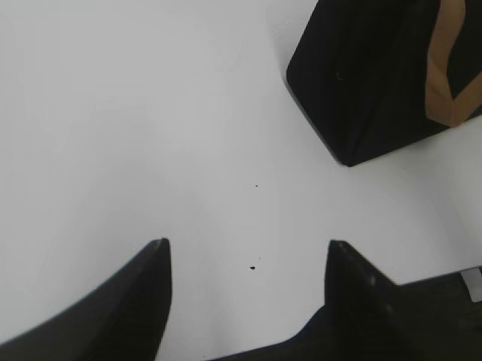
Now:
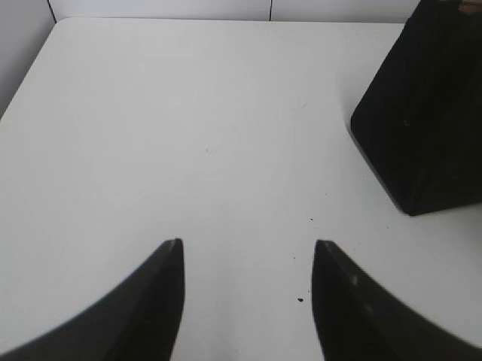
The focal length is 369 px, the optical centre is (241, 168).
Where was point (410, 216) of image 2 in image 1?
[349, 166]
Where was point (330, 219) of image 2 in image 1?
[274, 183]
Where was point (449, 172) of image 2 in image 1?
[382, 124]
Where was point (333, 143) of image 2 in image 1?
[271, 99]
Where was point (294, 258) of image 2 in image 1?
[244, 227]
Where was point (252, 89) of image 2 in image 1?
[180, 45]
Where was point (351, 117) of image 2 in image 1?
[287, 69]
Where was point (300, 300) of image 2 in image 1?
[252, 268]
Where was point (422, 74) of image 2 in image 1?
[350, 27]
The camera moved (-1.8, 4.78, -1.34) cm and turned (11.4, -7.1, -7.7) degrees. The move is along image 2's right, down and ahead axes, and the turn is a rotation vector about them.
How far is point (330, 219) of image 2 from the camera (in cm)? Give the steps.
In image 1: (274, 183)
Lens distortion: small
Without the rotation = (274, 183) rotated by (-11.4, 7.1, 7.7) degrees = (315, 267)
Disparity in y = 267 - 219 = 48 px
Pixels from centre = 267 - 168 = 99 px
Depth = (focal length * move down - pixels from centre * move ahead) / disparity = (369 * 4.78 - 99 * (-1.34)) / 48 = (1763.82 - (-132.66)) / 48 = 1896.48 / 48 = 39.5 cm
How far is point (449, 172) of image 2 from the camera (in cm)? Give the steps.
In image 1: (382, 124)
Lens distortion: small
Without the rotation = (382, 124) rotated by (-11.4, 7.1, 7.7) degrees = (437, 221)
Disparity in y = 221 - 172 = 49 px
Pixels from centre = 221 - 168 = 53 px
Depth = (focal length * move down - pixels from centre * move ahead) / disparity = (369 * 4.78 - 53 * (-1.34)) / 49 = (1763.82 - (-71.02)) / 49 = 1834.84 / 49 = 37.4 cm
